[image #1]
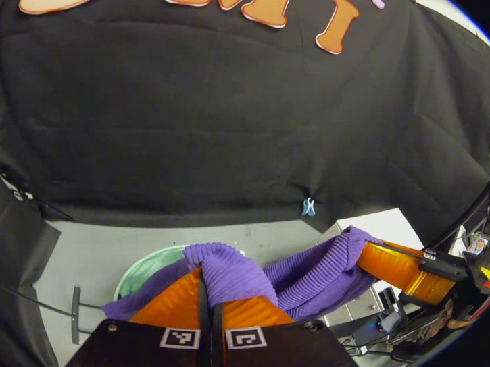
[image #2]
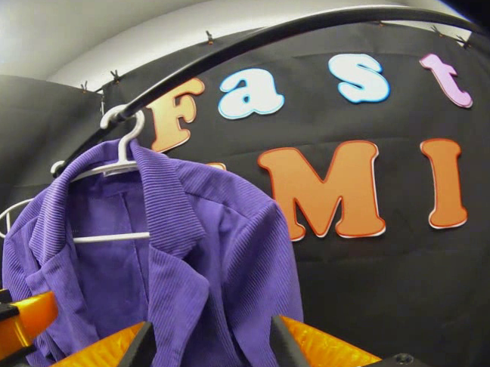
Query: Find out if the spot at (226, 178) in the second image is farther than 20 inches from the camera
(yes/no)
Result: no
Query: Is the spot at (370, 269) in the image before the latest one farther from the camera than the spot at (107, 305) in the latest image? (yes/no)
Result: no
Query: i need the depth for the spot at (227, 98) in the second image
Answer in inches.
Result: about 33.9 inches
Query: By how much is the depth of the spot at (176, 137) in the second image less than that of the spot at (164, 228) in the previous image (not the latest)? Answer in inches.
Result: 6.1 inches
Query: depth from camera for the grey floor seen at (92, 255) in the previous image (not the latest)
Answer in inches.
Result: about 30.9 inches
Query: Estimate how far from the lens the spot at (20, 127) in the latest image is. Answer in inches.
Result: about 26.0 inches
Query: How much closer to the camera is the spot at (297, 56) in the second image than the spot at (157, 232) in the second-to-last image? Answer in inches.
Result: 8.9 inches
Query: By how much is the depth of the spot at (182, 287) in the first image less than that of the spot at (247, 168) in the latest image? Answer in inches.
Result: 27.5 inches
